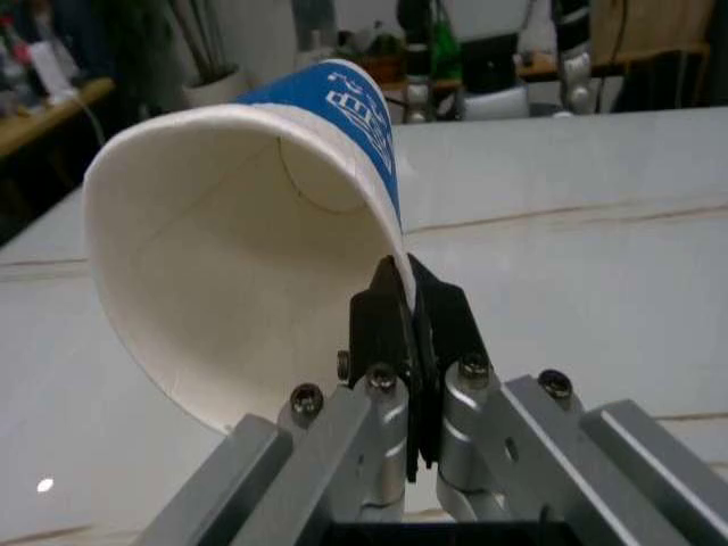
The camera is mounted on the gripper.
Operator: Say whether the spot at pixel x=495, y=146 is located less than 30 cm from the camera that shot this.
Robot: nope
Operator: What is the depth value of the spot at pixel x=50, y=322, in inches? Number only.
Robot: 19.7
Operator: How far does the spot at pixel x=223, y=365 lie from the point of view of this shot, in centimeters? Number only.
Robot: 18.2
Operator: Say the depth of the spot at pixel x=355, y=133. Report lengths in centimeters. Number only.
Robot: 13.6
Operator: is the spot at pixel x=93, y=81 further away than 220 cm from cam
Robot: nope
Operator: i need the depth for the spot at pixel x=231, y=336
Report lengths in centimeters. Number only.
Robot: 18.7
